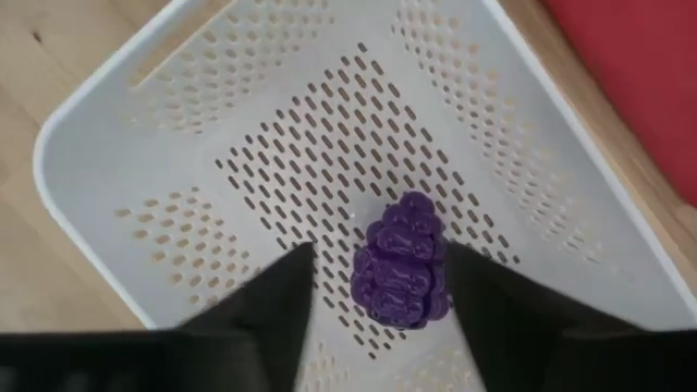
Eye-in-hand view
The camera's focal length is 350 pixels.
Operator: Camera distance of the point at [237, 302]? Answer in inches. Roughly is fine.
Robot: 3 inches
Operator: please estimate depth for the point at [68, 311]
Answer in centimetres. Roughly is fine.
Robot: 22 centimetres
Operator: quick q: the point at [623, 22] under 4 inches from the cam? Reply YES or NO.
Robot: NO
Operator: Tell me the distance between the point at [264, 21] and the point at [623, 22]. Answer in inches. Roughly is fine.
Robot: 6 inches
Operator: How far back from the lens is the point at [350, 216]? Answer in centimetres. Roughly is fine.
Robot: 19 centimetres
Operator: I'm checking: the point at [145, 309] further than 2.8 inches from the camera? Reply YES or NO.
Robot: YES
